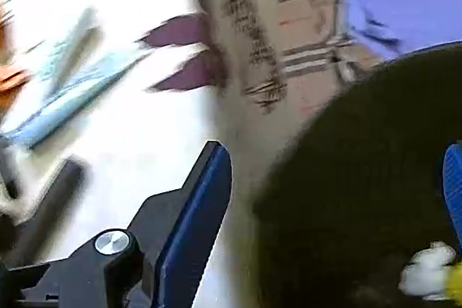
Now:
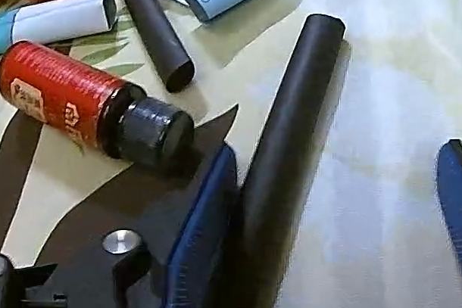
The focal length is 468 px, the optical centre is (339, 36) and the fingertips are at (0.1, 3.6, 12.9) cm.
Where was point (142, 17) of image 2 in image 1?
out of view
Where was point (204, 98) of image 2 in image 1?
[25, 204]
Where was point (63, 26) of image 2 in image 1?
out of view
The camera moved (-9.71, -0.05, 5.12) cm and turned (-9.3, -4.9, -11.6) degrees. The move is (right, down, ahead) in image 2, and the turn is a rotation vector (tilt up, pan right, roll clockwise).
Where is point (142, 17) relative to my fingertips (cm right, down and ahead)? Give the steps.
Match in image 1: out of view, so can't triangulate
Depth ≈ 15.5 cm
Right of the camera ≈ -7.0 cm
Down from the camera ≈ -0.7 cm
Offset = (right, down, depth) - fingertips = (-7.0, -0.7, 15.5) - (0.1, 3.6, 12.9) = (-7.1, -4.3, 2.6) cm
Between the fingers? no
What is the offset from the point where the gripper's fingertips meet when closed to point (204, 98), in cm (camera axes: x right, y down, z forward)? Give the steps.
Match in image 1: (25, 204)
Lens distortion: too large to triangulate
Depth ≈ 14.2 cm
Right of the camera ≈ -4.2 cm
Down from the camera ≈ 2.0 cm
Offset = (right, down, depth) - fingertips = (-4.2, 2.0, 14.2) - (0.1, 3.6, 12.9) = (-4.3, -1.6, 1.3) cm
Between the fingers? no
